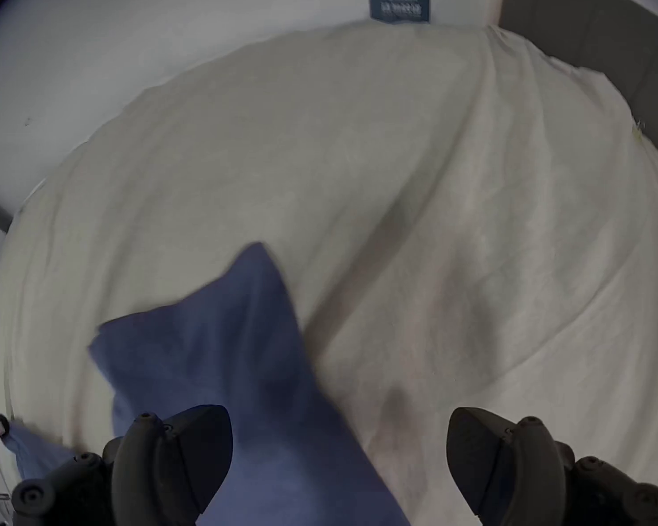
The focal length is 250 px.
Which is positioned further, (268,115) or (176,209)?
(268,115)

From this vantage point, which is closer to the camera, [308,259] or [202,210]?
[308,259]

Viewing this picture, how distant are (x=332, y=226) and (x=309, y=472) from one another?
0.432 feet

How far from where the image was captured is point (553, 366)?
3.62 inches

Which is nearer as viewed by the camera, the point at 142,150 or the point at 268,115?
the point at 268,115

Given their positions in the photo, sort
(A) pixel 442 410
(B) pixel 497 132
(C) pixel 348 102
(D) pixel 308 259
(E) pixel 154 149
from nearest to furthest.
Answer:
(A) pixel 442 410 → (D) pixel 308 259 → (B) pixel 497 132 → (C) pixel 348 102 → (E) pixel 154 149

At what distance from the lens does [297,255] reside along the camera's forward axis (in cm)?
14.3

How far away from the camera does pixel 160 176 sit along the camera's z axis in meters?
0.21

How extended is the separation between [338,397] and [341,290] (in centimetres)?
5.4

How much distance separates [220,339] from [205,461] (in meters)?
0.07

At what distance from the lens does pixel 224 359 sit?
0.391ft

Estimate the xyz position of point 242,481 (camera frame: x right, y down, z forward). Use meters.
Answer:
(-0.047, 0.109, 0.090)

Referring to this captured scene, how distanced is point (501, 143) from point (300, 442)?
0.24 m

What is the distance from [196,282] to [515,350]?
0.19m

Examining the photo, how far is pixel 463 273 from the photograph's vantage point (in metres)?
0.12

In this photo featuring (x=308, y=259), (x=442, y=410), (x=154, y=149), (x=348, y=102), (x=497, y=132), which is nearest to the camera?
(x=442, y=410)

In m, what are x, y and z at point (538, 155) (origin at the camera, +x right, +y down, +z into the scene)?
(0.167, -0.095, 0.148)

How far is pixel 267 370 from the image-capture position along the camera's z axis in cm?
11.5

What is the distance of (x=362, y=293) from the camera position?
0.412ft

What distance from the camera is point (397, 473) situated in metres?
0.09

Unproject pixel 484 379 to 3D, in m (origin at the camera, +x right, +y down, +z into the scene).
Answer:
(0.076, 0.055, 0.098)

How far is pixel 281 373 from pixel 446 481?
100 mm

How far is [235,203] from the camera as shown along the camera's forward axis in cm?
17.0
